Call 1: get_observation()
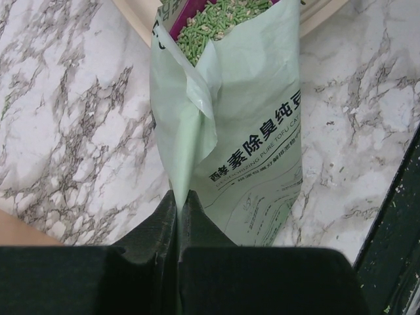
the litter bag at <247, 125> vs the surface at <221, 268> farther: the litter bag at <247, 125>
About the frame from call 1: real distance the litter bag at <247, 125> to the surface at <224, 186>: 4.5 cm
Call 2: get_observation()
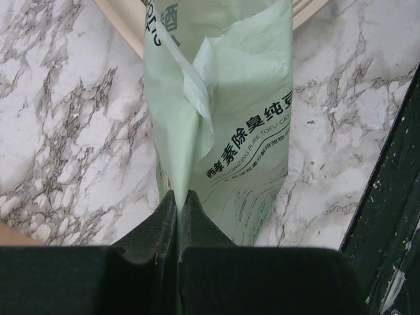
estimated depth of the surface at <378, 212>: 35.7 cm
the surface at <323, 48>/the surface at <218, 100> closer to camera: the surface at <218, 100>
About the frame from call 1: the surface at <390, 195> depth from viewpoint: 35.0 cm
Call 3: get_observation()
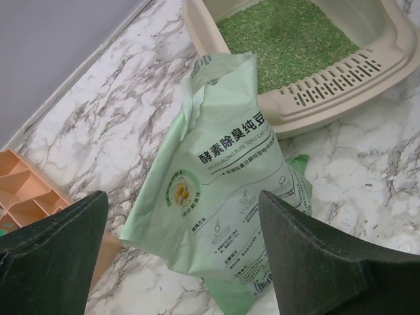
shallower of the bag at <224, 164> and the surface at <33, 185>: the bag at <224, 164>
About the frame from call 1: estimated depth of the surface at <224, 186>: 18.7 cm
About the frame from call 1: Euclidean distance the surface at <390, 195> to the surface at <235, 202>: 24.3 cm
